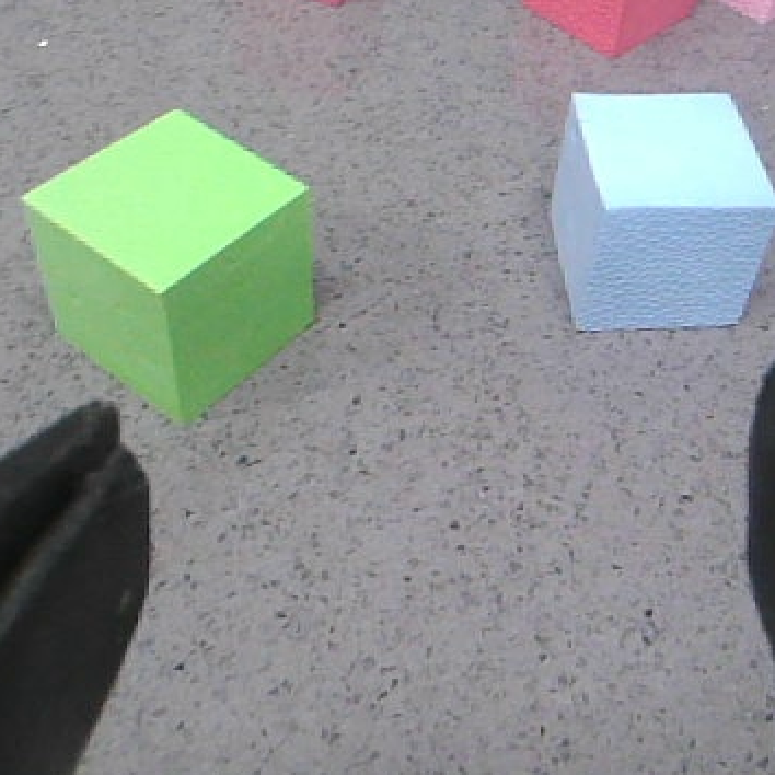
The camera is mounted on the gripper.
Query: Give me the width of the lime-green foam cube seen at [171, 241], please. Give it in cm.
Result: My estimate is 8.8 cm.
